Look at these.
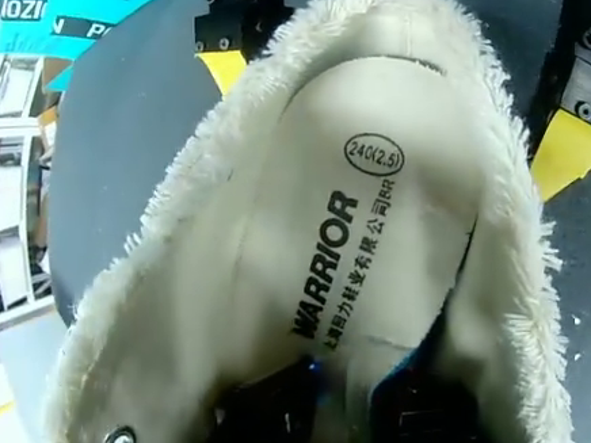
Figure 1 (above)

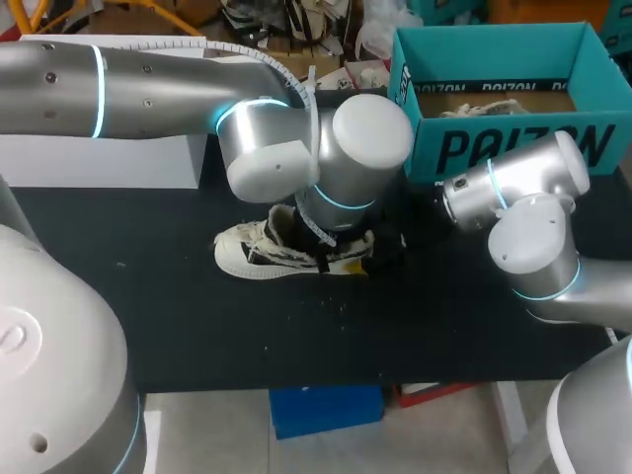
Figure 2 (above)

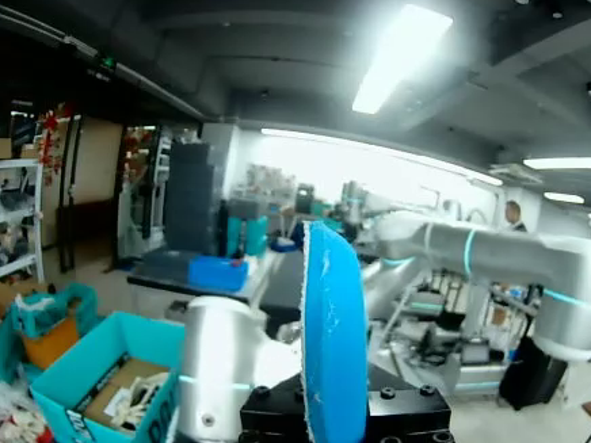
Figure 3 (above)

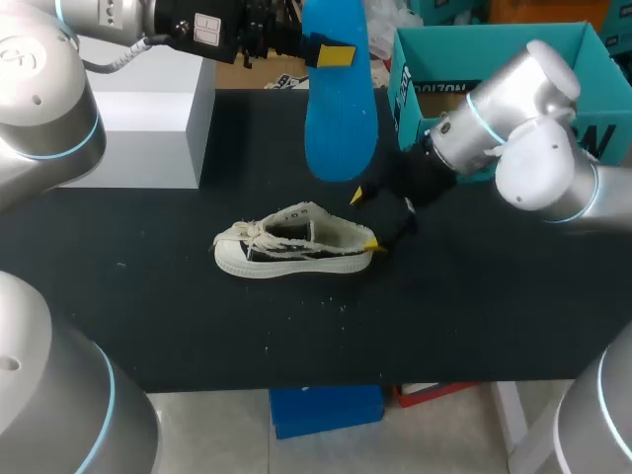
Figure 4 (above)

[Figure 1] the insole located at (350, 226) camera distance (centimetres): 8.8
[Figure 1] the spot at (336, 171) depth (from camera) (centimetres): 8.8
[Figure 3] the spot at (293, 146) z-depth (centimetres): 523.8
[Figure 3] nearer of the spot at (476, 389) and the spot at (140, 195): spot at (476, 389)
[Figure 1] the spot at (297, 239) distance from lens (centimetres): 9.3
